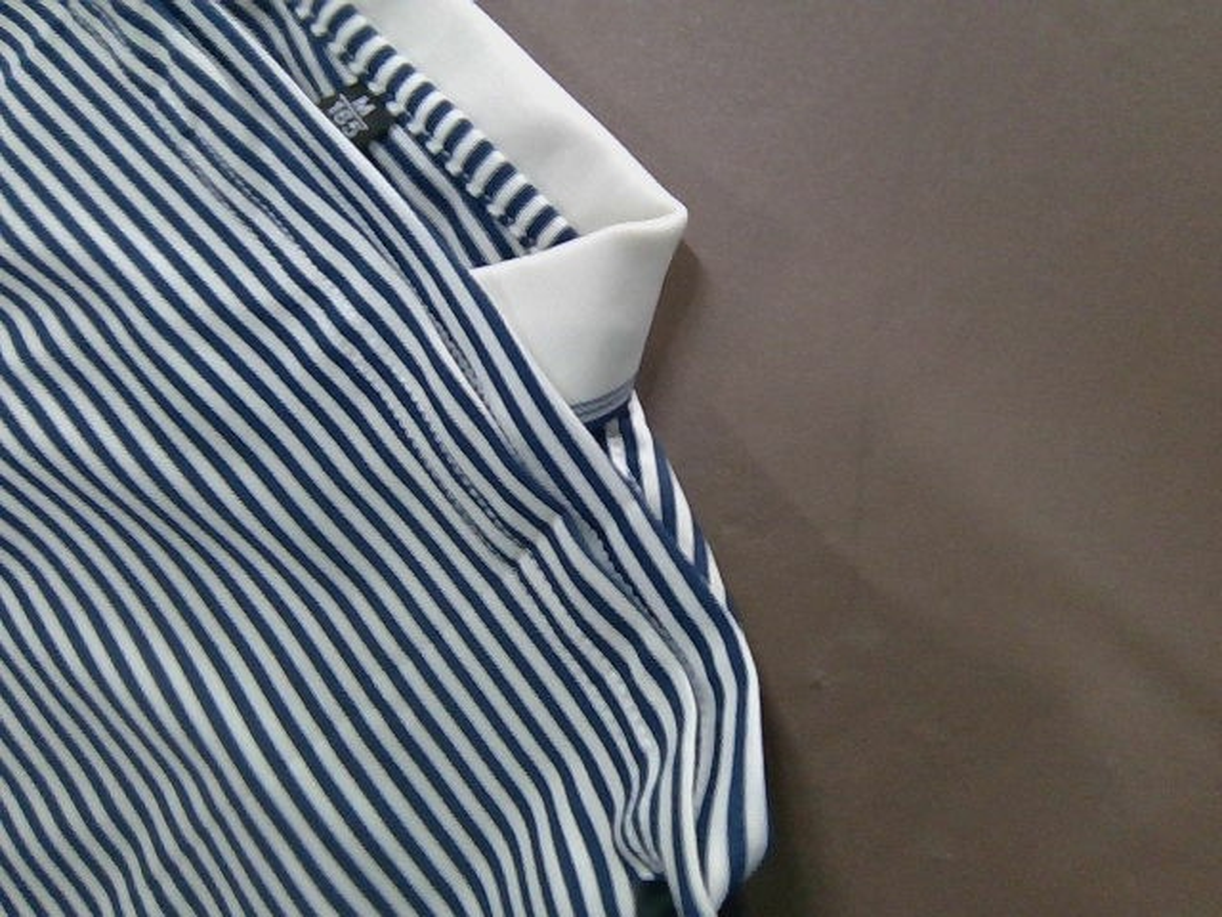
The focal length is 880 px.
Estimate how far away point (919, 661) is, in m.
0.178
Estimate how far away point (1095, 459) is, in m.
0.176
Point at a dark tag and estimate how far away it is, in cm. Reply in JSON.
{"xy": [354, 109], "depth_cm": 19.9}
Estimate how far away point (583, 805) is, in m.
0.178
